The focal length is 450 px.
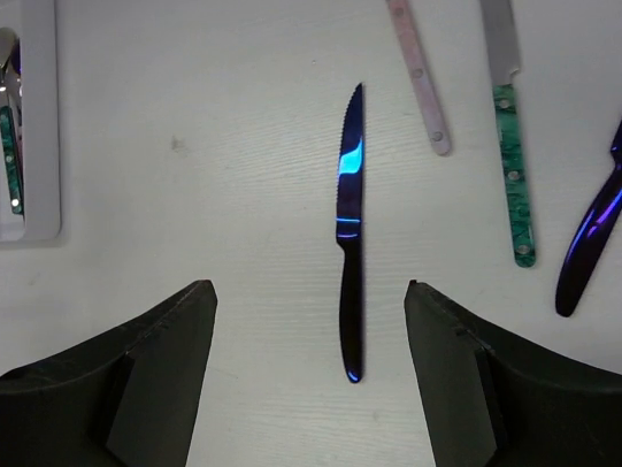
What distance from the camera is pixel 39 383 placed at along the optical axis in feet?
0.217

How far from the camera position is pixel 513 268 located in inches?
11.28

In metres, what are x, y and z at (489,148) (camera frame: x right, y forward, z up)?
(0.115, 0.292, 0.055)

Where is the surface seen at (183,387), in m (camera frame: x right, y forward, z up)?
(-0.033, 0.117, -0.040)

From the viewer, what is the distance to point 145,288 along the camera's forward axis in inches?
16.10

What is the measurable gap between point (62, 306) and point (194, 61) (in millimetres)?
277

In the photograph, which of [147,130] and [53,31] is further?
[53,31]

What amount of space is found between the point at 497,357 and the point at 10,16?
59.3 centimetres

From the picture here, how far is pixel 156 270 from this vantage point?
404 millimetres

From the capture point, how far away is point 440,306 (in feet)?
0.376

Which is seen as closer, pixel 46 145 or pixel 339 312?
pixel 339 312

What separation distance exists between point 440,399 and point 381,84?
25.7 cm

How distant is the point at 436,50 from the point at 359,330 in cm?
20.1

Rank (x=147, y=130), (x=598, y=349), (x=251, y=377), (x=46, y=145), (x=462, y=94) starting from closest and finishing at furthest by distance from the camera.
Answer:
(x=598, y=349) → (x=462, y=94) → (x=251, y=377) → (x=147, y=130) → (x=46, y=145)

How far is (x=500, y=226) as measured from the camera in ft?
0.949

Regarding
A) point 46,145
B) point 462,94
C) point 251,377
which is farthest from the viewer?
point 46,145

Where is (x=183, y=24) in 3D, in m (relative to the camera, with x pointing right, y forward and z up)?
(-0.112, 0.391, 0.183)

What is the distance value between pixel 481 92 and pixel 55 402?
0.297 metres

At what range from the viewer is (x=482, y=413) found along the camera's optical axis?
0.268ft

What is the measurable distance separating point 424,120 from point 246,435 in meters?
0.279

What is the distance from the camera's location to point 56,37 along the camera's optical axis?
1.496 feet

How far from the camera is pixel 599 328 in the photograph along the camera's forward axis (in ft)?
0.878

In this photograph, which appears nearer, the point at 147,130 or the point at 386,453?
the point at 386,453
